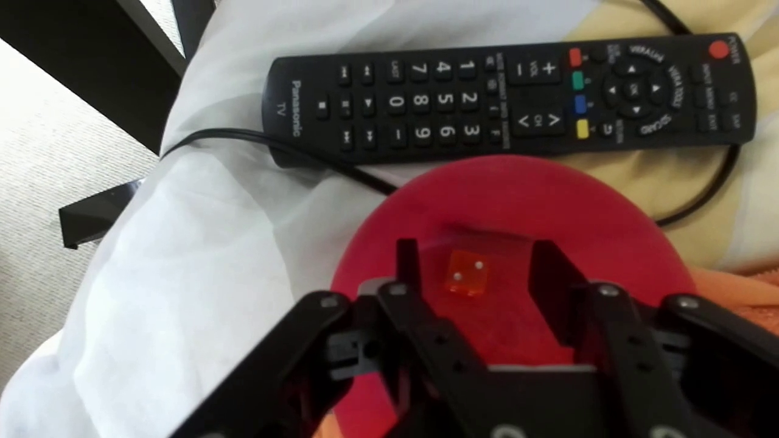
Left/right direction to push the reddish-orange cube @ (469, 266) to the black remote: right.
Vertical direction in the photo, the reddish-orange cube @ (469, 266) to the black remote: up.
